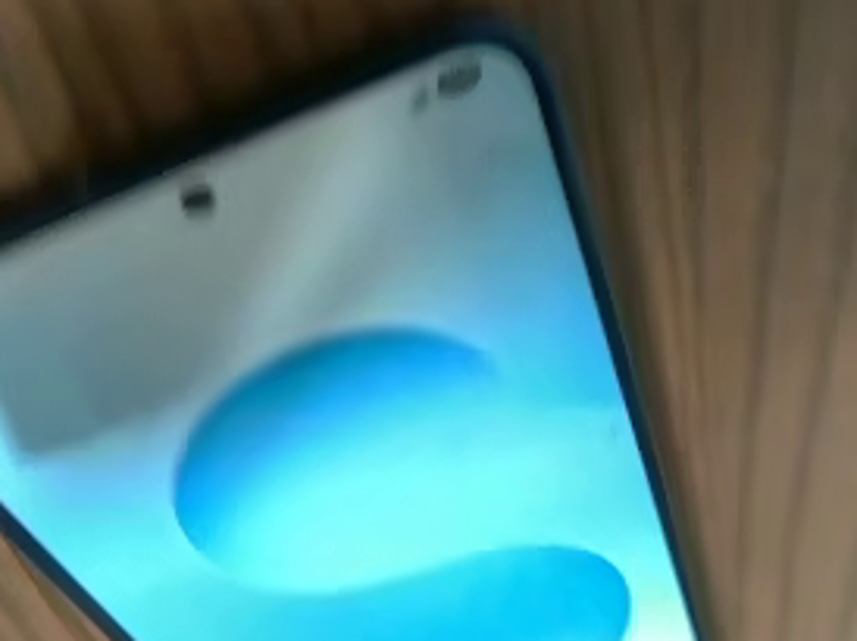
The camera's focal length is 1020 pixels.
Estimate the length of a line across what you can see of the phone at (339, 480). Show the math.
True size ≈ 7.3 cm
Edge pixels: (71, 590), (627, 362)
Apparent size = sqrt((627 - 71)^2 + (590 - 362)^2) = 601 px
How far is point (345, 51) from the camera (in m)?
0.105
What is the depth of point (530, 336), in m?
0.121
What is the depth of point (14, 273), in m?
0.098
